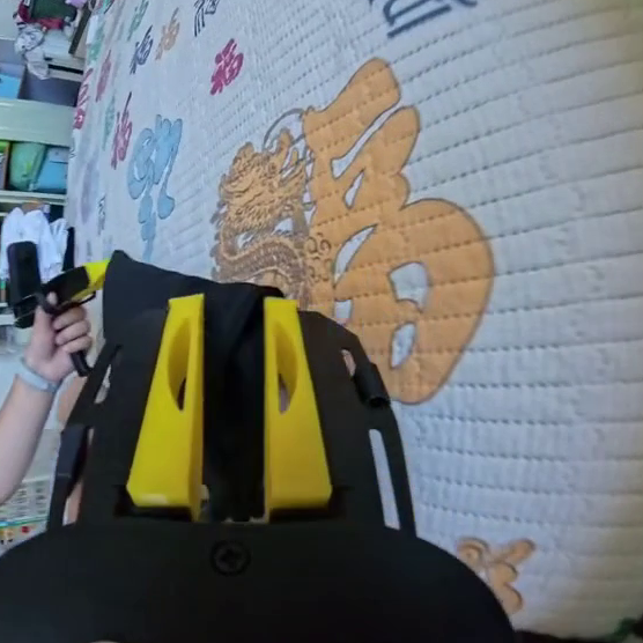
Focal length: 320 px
The point at 146,124 appears at a camera distance of 269 millimeters.
Looking through the camera, the point at 263,179 is about 167 millimeters away.
The nearer to the camera, of the point at 352,229 and the point at 61,139, is the point at 352,229.
